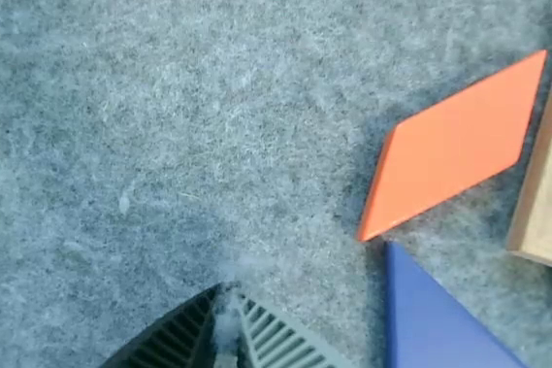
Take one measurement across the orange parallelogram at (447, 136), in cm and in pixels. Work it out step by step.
Real size: about 2.4 cm
Edge pixels: (432, 106), (473, 185)
Apparent size = sqrt((473 - 432)^2 + (185 - 106)^2) = 89 px
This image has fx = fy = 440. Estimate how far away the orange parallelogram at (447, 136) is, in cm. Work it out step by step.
Depth = focal length * real size / apparent size = 440 * 2.4 / 89 = 11.9 cm
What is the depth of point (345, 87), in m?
0.134
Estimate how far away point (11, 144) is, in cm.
14.0
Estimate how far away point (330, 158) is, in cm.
13.3
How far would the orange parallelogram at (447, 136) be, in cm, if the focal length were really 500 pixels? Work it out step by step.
Depth = focal length * real size / apparent size = 500 * 2.4 / 89 = 13.5 cm
